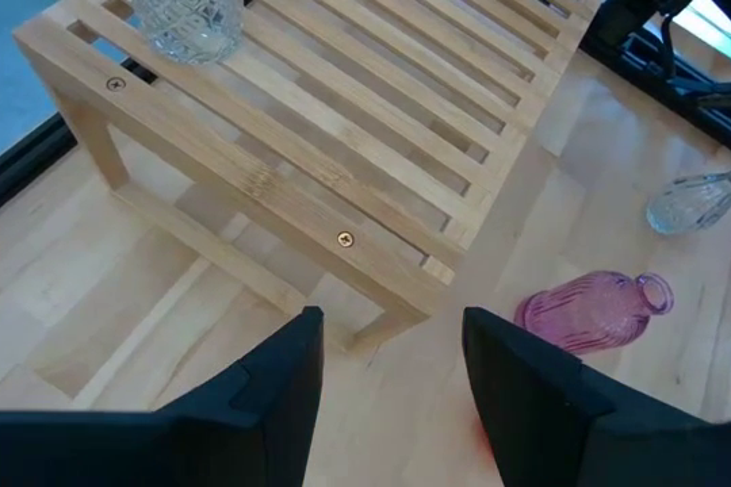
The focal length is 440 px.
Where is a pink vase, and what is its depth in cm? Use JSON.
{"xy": [586, 315], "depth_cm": 33.8}
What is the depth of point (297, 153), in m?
0.230
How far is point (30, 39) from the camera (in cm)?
21.9
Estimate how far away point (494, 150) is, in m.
0.262
